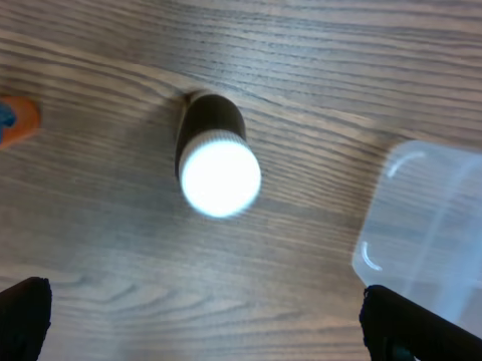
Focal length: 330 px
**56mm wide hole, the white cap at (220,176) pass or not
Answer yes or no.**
yes

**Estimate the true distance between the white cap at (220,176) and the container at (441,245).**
I'd say 0.24m.

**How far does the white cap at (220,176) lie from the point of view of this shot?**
Maybe 0.12m.

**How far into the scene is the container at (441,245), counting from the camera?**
It's about 0.26m away.

